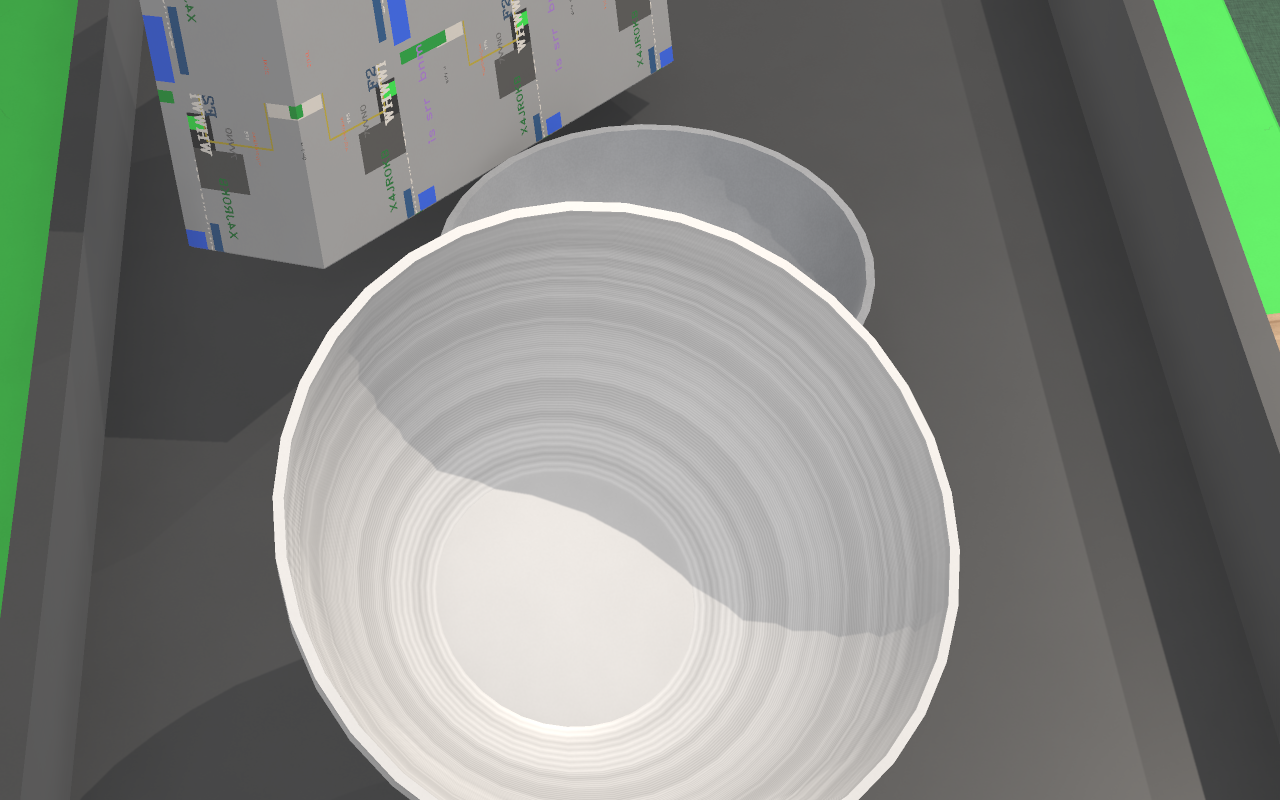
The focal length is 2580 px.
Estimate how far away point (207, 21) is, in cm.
84.7
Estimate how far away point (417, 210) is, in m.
0.90
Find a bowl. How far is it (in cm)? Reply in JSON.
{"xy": [613, 520], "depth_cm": 80.1}
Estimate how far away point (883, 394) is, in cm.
76.8
